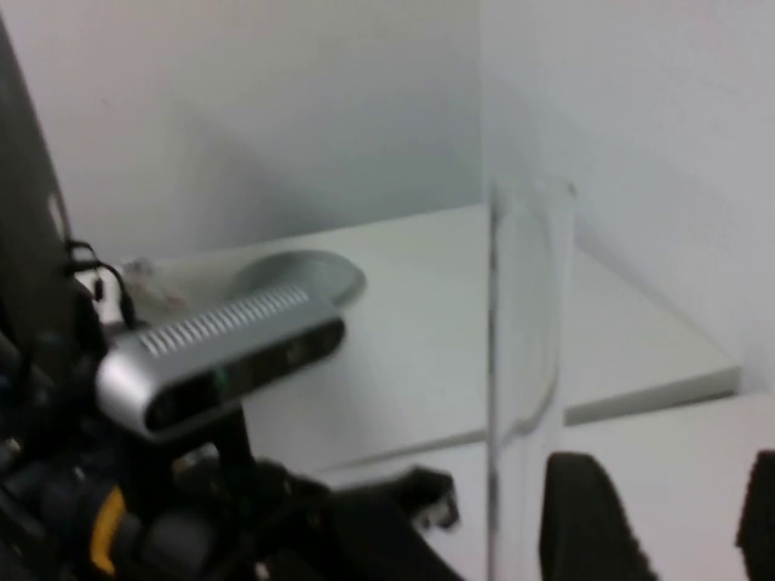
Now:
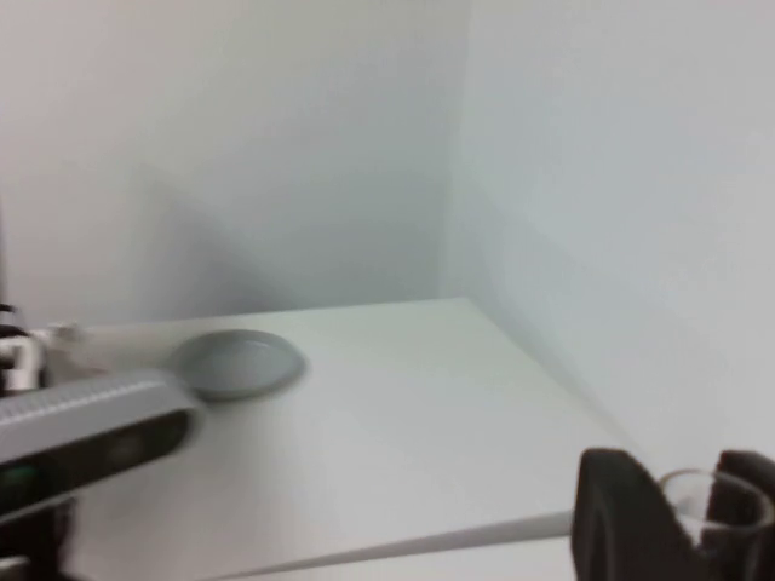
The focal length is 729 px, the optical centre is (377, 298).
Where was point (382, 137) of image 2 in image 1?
[416, 47]
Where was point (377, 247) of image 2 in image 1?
[420, 160]
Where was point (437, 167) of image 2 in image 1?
[474, 73]
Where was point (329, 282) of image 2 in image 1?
[377, 200]
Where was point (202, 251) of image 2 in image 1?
[253, 179]
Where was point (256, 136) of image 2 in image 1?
[292, 60]
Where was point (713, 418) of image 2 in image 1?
[762, 289]
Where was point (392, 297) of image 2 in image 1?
[439, 209]
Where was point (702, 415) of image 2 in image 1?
[752, 288]
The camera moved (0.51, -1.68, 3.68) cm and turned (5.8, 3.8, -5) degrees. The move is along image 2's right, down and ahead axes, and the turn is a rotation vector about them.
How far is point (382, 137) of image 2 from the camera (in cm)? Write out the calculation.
Same point in image 1: (416, 47)
Lens distortion: small
Corrected for the turn = (416, 47) rotated by (-5.8, -3.8, 5) degrees = (385, 130)
Shift in y = 130 - 137 = -7 px, too small to triangulate
Depth by eye: about 101.1 cm
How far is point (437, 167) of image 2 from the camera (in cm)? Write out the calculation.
Same point in image 1: (474, 73)
Lens distortion: small
Corrected for the turn = (474, 73) rotated by (-5.8, -3.8, 5) degrees = (439, 160)
Shift in y = 160 - 167 = -7 px, too small to triangulate
Depth by eye: about 105.5 cm
